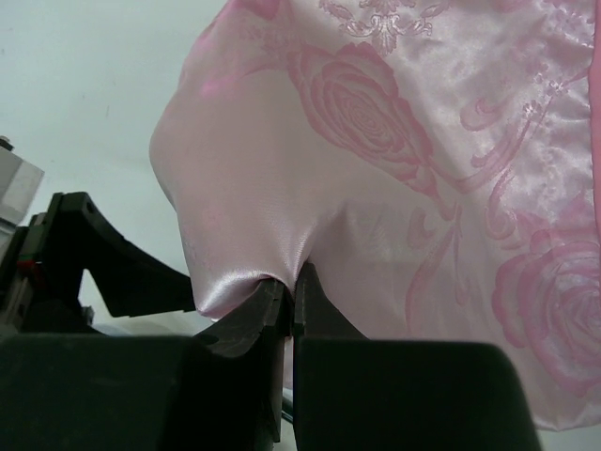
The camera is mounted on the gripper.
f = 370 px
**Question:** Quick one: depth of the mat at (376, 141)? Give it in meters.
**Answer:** 0.252 m

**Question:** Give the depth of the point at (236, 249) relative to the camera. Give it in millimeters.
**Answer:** 135 mm

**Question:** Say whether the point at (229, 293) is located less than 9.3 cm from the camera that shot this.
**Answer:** no

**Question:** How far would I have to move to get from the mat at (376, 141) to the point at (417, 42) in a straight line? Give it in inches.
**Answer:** 3.7 in

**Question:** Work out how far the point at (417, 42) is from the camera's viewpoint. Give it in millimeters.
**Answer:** 278 mm

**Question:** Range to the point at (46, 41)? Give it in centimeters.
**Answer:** 45.9 cm

